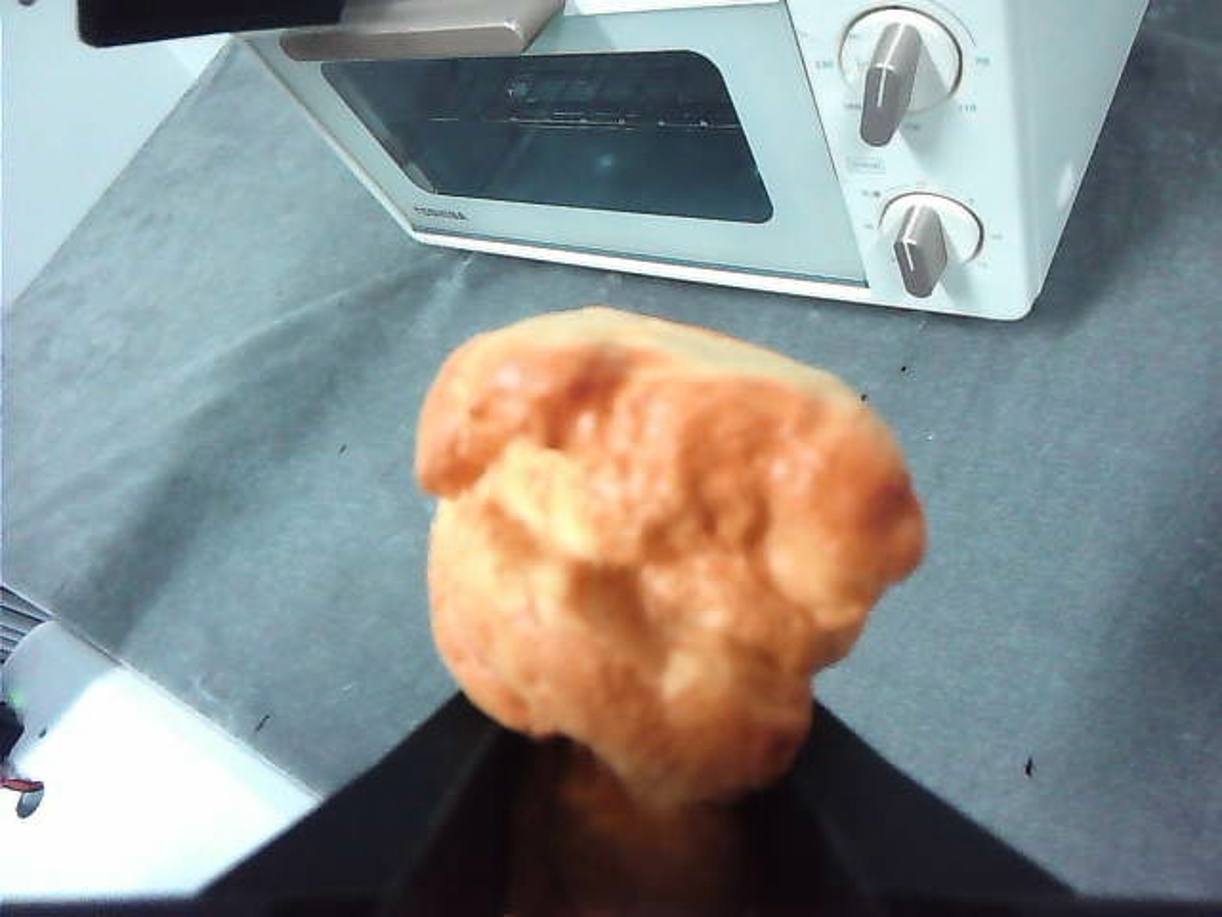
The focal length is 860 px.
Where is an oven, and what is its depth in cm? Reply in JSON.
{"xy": [762, 117], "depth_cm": 31.1}
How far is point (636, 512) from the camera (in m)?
0.077
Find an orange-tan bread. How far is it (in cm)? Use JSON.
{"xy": [659, 543], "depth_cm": 7.8}
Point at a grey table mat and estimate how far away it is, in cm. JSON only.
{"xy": [230, 381], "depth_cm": 59.3}
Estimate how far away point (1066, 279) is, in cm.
37.3
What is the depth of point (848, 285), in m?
0.376
